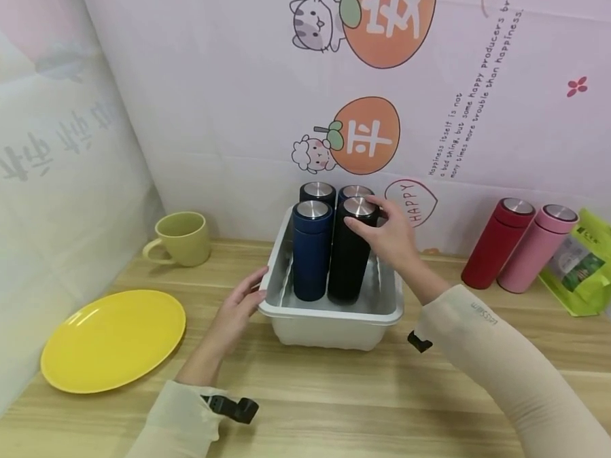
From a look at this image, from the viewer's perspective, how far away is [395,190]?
2.132 feet

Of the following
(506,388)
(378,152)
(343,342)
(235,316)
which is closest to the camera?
(506,388)

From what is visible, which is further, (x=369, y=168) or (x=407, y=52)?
(x=369, y=168)

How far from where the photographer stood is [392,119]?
0.55 m

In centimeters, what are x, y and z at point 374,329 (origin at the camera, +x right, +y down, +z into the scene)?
(11.0, 17.9, 50.7)

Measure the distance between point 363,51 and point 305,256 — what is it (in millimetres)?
372

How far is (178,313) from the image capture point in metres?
0.59

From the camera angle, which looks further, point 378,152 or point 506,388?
point 378,152

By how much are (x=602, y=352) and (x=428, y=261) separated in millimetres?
362

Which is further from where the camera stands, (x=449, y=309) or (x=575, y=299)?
(x=575, y=299)

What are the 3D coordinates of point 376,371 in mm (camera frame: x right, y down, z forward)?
(116, 261, 521)

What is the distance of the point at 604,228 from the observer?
21.47 inches

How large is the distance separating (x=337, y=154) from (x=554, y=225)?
417 millimetres

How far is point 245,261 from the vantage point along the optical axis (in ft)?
2.43

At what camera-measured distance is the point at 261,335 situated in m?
0.59

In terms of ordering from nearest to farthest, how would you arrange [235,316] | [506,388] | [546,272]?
[506,388] → [235,316] → [546,272]

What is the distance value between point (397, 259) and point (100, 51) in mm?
598

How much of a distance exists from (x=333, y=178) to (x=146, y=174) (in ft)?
1.24

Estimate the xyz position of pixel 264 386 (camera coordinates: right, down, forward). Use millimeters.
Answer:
(-62, 267, 503)

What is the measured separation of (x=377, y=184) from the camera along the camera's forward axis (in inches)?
25.34

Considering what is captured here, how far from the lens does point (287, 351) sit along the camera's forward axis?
0.56 m

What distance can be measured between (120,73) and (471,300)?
2.215ft

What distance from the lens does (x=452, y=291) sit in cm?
36.4
